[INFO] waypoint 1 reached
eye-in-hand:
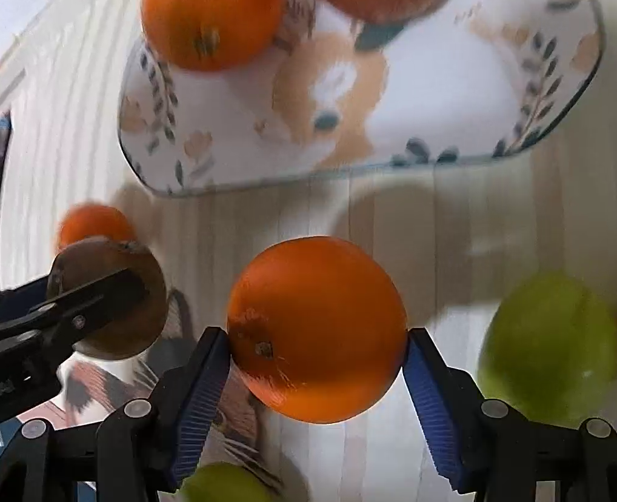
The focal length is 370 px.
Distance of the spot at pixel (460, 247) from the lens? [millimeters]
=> 149 mm
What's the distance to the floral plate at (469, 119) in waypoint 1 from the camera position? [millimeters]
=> 136 mm
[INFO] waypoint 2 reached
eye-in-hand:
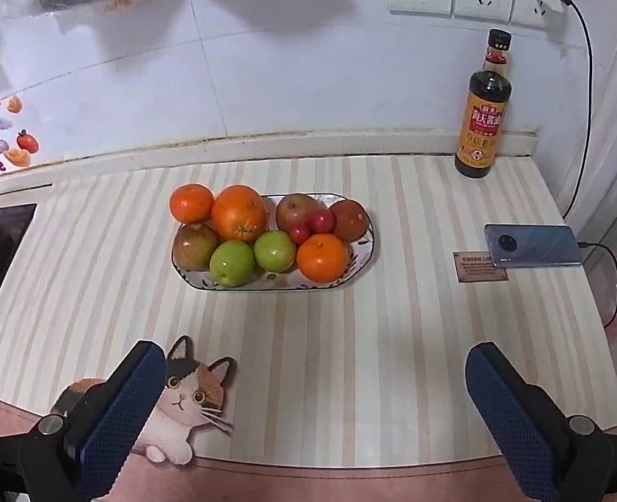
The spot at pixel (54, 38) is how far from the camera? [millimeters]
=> 417 mm
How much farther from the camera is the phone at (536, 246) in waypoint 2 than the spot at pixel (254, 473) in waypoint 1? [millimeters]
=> 277 mm
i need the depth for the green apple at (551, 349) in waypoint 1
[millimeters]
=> 92 mm
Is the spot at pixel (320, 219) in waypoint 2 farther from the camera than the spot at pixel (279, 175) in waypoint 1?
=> yes
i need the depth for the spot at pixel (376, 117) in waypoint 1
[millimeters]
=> 157 mm
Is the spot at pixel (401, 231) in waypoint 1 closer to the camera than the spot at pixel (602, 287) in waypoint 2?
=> yes
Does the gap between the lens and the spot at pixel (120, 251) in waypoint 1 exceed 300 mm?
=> no
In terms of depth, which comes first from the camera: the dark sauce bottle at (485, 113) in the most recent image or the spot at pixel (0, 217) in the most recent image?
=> the dark sauce bottle at (485, 113) in the most recent image
